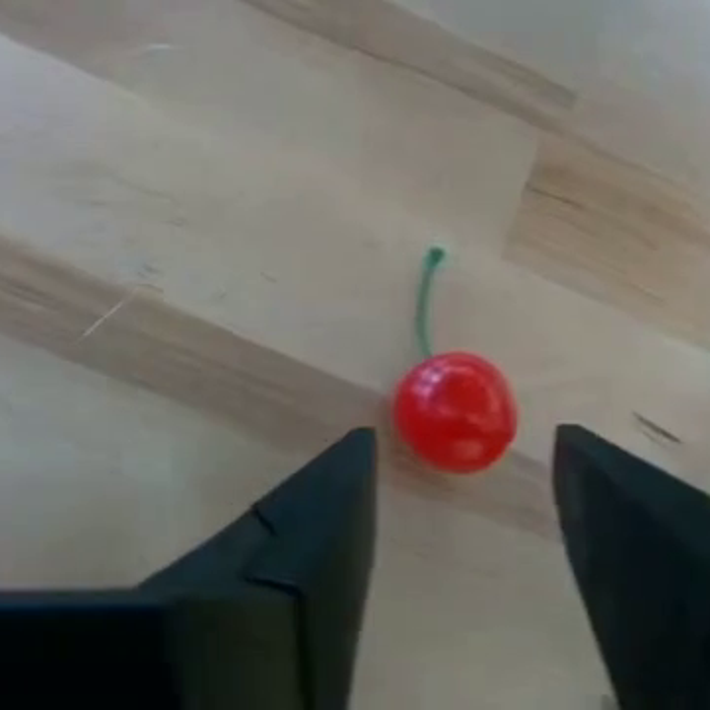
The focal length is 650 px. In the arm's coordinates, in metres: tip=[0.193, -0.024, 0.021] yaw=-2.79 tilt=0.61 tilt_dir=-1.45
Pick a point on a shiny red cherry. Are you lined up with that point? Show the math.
Shiny red cherry: at (454, 411)
Spot straight below the gripper: (453, 470)
Offset right in the image ≈ 0.000 m
Offset up in the image ≈ 0.012 m
Image right, in the arm's axes = (cos(yaw), sin(yaw)) = (cos(-2.79), sin(-2.79)) = (-0.939, -0.344)
Image up, in the arm's axes = (-sin(yaw), cos(yaw)) = (0.344, -0.939)
Move = offset right × image right + offset up × image up = 0.000 × (-0.939, -0.344) + 0.012 × (0.344, -0.939) = (0.004, -0.011) m
New position = tip + move = (0.193, -0.024) + (0.004, -0.011) = (0.197, -0.035) m
Length of the move = √(0.004² + (-0.011)²) = 0.012 m
Lined up (within 0.02 m)? 0.012 < 0.02, so yes
